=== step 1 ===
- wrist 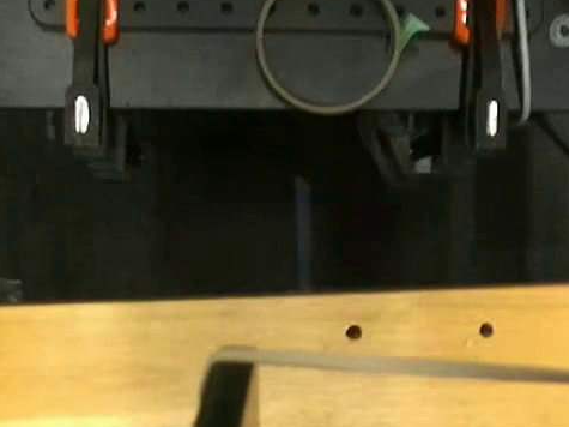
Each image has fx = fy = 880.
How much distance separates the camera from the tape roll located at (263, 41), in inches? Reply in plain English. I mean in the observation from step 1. Somewhere near 20.7 inches.
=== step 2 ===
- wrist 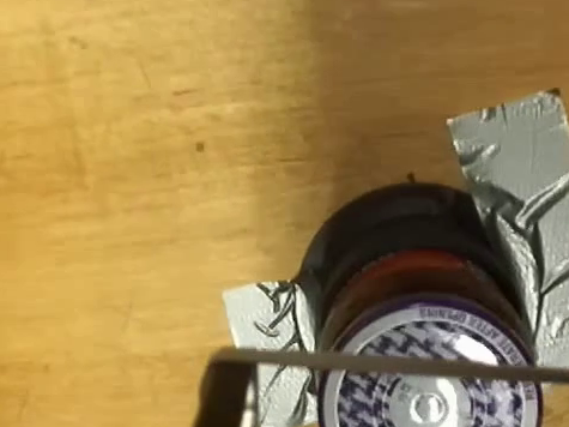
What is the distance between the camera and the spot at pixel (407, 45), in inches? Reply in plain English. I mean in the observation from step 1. The camera is 20.7 inches from the spot at pixel (407, 45).
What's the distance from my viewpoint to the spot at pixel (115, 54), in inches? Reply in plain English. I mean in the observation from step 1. The spot at pixel (115, 54) sits about 20.7 inches away.
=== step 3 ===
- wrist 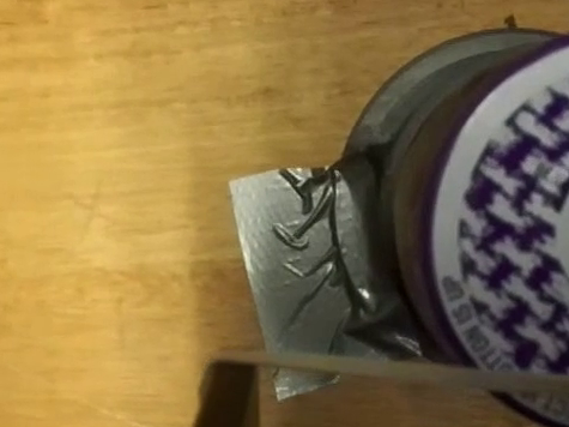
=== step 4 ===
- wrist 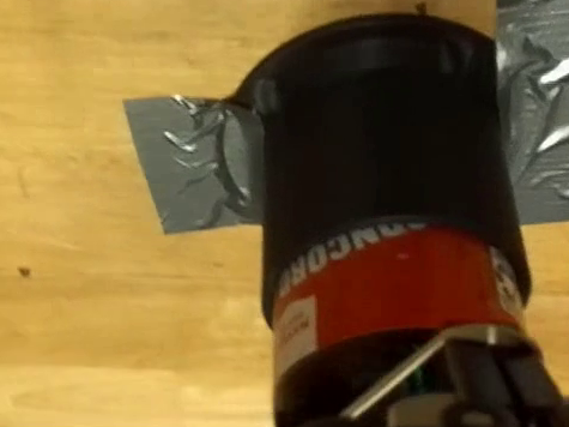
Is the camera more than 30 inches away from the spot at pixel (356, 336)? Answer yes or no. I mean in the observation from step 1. No.
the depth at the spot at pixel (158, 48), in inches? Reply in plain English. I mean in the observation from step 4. The spot at pixel (158, 48) sits about 10.8 inches away.
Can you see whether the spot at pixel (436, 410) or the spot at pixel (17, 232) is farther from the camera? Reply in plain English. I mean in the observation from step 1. The spot at pixel (17, 232) sits farther back.
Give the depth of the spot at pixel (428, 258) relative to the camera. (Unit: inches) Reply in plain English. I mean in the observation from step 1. Around 59.4 inches.
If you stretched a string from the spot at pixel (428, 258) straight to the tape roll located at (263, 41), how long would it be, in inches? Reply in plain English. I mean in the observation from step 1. The distance is about 40.7 inches.
